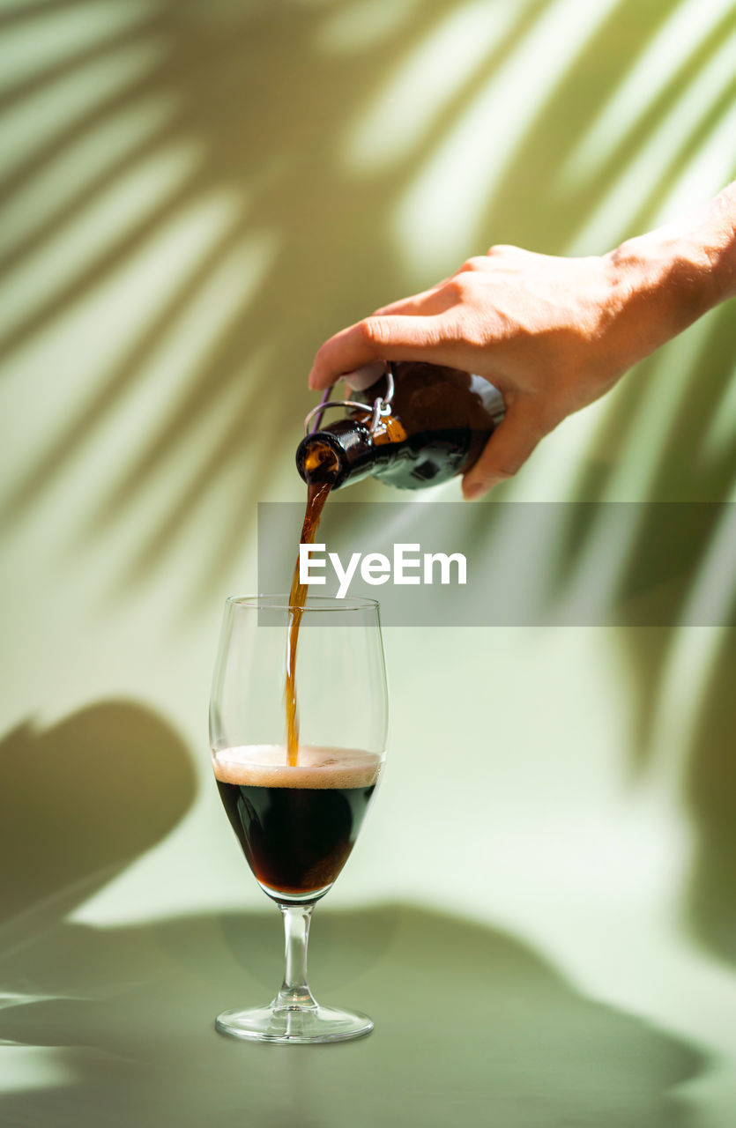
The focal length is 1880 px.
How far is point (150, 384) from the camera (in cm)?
105.1
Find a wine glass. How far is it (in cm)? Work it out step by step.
Location: (301, 792)
Endpoints: (292, 1039), (308, 599)
Size in pixels = √((308 − 292)² + (1039 − 599)²) = 440 px
Real size ≈ 17.7 cm
Distance = focal length × real size ÷ size in pixels = 1880 × 17.7 ÷ 440 = 75.6 cm
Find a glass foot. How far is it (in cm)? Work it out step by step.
Location: (293, 1024)
Endpoints: (214, 1023), (373, 1026)
Size in pixels = √((373 − 214)² + (1026 − 1023)²) = 159 px
Real size ≈ 6.5 cm
Distance = focal length × real size ÷ size in pixels = 1880 × 6.5 ÷ 159 = 76.9 cm
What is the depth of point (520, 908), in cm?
95.2
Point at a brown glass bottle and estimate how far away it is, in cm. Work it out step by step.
Location: (407, 430)
Endpoints: (297, 466), (502, 401)
Size in pixels = √((502 − 297)² + (466 − 401)²) = 215 px
Real size ≈ 10.0 cm
Distance = focal length × real size ÷ size in pixels = 1880 × 10.0 ÷ 215 = 87.4 cm
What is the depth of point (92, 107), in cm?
106.1
